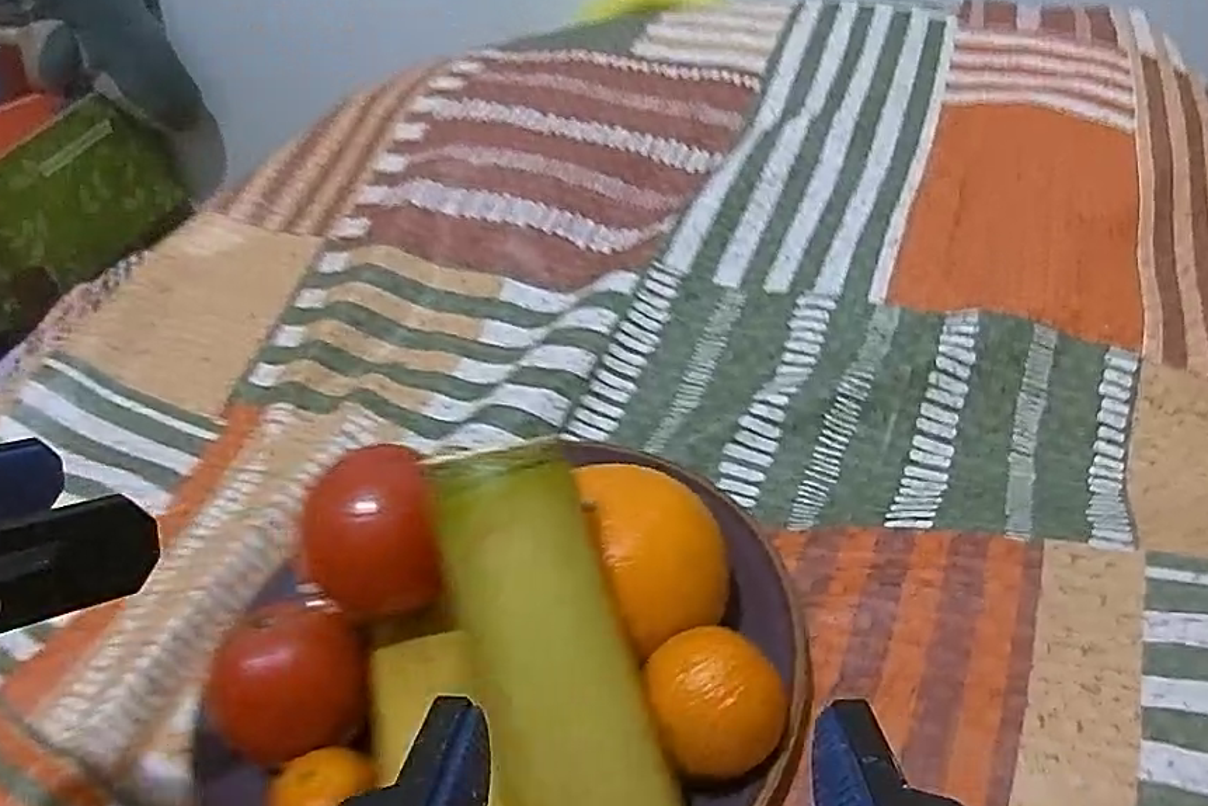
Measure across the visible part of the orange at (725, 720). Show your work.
True size ≈ 3.7 cm
Edges: (692, 630), (746, 774)
Size in the image = √((746 - 692)² + (774 - 630)²) = 154 px
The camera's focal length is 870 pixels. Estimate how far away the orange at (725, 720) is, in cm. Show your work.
Depth = focal length · true size / size in the image = 870 · 3.7 / 154 = 20.9 cm
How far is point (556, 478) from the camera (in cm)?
19.3
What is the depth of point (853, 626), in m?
0.249
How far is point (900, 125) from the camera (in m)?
0.420
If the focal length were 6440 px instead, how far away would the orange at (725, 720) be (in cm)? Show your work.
Depth = focal length · true size / size in the image = 6440 · 3.7 / 154 = 154.7 cm
